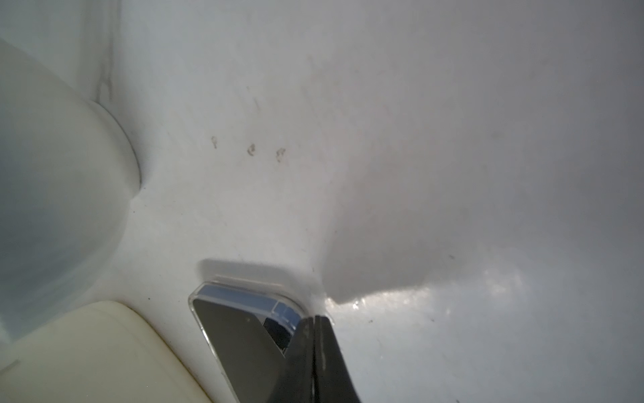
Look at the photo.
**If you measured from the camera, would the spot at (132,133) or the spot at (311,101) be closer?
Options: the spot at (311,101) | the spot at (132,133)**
the spot at (311,101)

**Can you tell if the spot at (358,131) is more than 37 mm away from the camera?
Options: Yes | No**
Yes

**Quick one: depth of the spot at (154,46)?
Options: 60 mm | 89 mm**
89 mm

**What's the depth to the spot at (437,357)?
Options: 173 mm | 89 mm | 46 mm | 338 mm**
89 mm

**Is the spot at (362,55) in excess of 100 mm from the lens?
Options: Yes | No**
No

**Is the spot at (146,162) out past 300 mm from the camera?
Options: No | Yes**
No

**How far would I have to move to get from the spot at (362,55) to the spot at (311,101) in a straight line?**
19 mm

